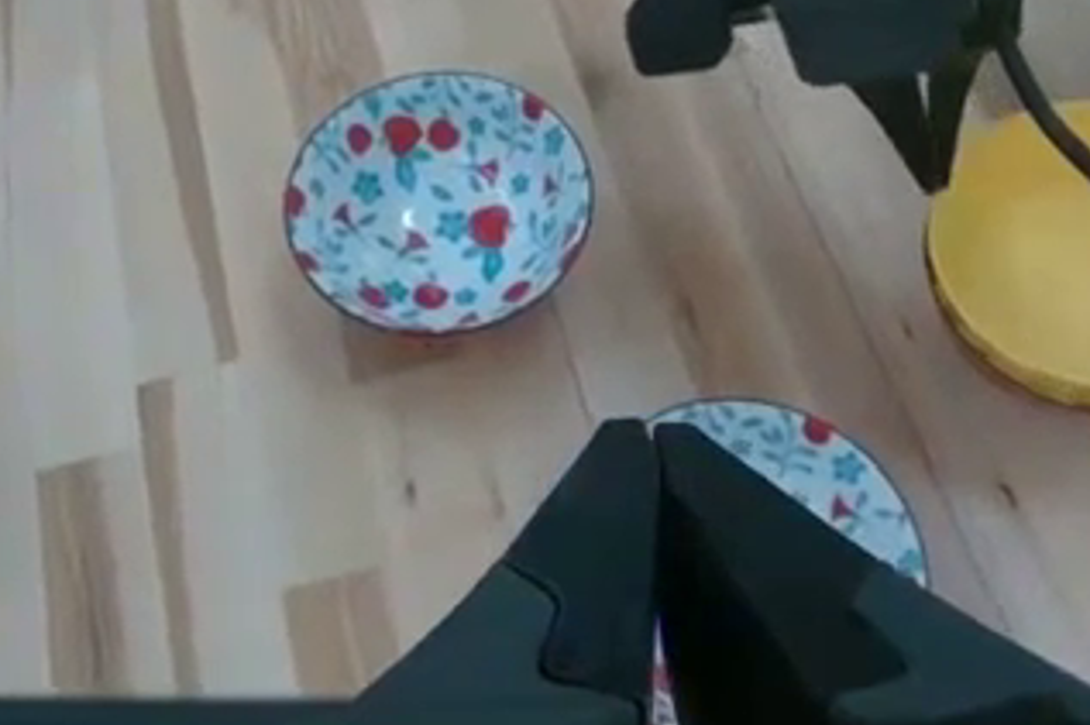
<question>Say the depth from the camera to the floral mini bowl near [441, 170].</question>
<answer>48.7 centimetres</answer>
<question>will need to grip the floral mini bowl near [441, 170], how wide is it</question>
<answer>12.0 centimetres</answer>
